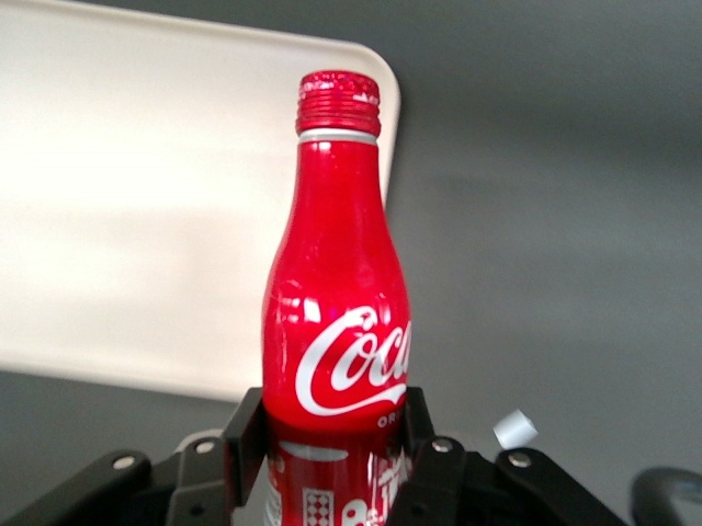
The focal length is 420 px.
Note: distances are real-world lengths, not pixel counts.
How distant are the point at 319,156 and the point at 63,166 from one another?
26.0cm

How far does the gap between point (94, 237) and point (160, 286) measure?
0.191 feet

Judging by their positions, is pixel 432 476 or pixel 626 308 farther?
pixel 626 308

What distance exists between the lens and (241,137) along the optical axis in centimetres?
29.5

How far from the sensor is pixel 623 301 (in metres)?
0.32

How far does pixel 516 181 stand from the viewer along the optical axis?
30.3 cm

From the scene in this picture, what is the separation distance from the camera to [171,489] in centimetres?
9.2

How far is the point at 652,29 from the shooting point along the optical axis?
27.9cm

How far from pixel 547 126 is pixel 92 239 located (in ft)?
1.10

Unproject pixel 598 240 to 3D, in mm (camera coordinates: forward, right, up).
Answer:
(309, 179, 17)

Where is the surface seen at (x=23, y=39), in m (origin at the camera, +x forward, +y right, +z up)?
(0.277, -0.219, 0.148)

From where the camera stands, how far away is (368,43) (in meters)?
0.28

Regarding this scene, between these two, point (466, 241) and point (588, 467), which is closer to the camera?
point (466, 241)

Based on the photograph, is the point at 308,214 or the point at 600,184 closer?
the point at 308,214

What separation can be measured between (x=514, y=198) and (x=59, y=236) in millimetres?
331

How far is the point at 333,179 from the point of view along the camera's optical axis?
0.417 feet

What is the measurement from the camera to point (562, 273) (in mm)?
314

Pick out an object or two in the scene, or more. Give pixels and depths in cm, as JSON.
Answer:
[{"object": "small white scrap", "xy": [513, 429], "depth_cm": 32.9}, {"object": "bottle", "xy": [335, 301], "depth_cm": 12.2}, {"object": "tray", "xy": [155, 208], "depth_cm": 30.5}]
